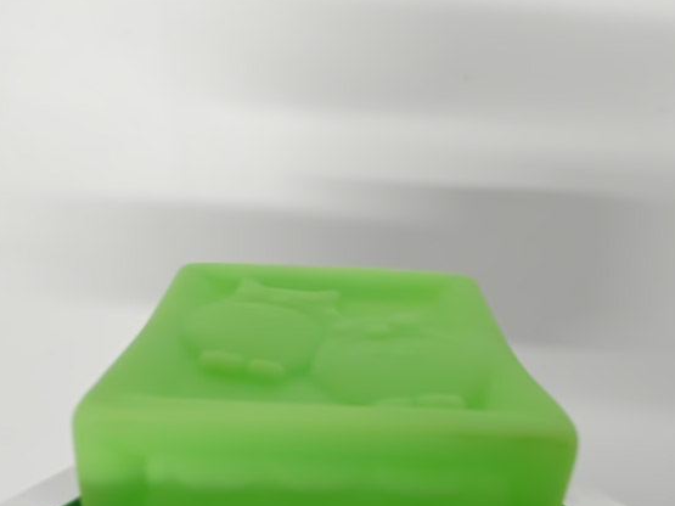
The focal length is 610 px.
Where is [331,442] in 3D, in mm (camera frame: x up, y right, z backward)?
(-21, -1, -69)

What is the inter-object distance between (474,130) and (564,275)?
6.5 centimetres

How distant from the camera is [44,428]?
0.820ft

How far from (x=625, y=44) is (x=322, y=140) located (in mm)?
106

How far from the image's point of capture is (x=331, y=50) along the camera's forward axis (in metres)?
0.211

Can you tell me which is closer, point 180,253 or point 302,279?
point 302,279

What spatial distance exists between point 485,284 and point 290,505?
0.567ft

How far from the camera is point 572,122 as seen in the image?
218 millimetres

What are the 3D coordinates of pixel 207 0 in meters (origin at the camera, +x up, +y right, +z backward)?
(0.084, -0.043, -0.207)

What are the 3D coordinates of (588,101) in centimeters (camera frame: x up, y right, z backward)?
(5.2, 8.6, -21.6)

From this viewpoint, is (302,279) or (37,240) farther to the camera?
(37,240)

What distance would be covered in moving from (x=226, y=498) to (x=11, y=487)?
0.233 meters

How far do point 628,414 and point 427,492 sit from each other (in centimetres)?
20.7

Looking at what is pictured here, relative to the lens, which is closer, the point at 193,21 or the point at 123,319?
the point at 193,21

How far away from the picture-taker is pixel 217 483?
0.235 feet

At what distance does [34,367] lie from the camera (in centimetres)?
24.3

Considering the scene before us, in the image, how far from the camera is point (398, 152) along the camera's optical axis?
22.1 cm

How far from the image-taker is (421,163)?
22.2 cm

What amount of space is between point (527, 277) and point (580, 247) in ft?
0.072

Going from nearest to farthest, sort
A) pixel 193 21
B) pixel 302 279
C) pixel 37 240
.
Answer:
pixel 302 279, pixel 193 21, pixel 37 240

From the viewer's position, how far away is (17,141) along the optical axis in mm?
220

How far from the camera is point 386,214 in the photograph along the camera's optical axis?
227 mm

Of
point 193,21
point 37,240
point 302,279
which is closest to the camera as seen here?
point 302,279
